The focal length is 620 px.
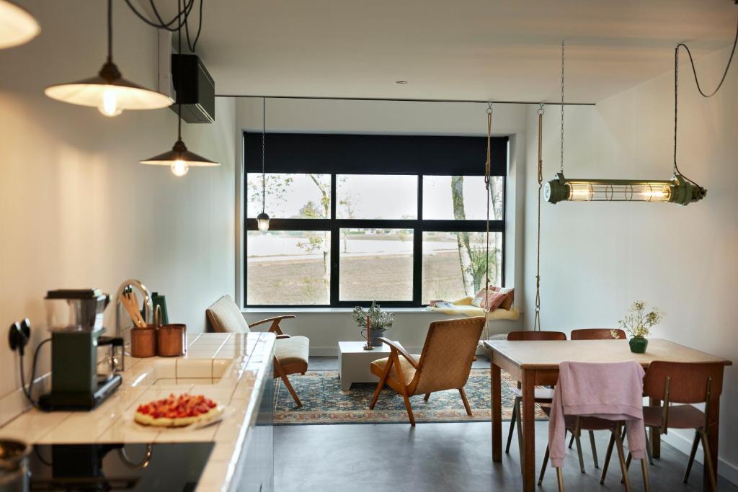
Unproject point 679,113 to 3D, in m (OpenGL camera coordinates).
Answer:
(2.31, 0.99, -4.64)

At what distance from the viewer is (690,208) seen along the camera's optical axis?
4457mm

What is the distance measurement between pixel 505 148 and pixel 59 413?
6912mm

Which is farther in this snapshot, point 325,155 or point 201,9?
point 325,155

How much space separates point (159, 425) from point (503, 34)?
3.11m

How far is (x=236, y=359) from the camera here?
2.93 metres

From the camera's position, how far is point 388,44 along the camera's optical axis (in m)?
4.09

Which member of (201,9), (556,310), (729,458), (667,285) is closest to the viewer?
(201,9)

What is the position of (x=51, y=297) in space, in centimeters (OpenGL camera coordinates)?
(-111, -18, -218)

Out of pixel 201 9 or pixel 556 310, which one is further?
pixel 556 310

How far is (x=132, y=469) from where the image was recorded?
61.9 inches

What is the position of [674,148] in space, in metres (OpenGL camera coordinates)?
(2.28, 0.73, -4.67)

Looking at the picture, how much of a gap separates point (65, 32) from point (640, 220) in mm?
4392

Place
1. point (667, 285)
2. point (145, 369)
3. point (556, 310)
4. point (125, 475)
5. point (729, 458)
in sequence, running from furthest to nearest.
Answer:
point (556, 310) > point (667, 285) > point (729, 458) > point (145, 369) > point (125, 475)

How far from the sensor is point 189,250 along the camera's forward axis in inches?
192

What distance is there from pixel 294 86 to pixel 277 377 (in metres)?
2.70

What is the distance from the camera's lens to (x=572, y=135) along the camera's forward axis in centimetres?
653

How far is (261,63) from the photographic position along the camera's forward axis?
4.64 metres

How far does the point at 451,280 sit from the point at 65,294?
6.33 m

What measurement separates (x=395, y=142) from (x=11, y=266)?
20.5 ft

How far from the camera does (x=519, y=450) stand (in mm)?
4109

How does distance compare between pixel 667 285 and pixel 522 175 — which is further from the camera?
pixel 522 175

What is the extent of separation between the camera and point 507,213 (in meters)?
8.14
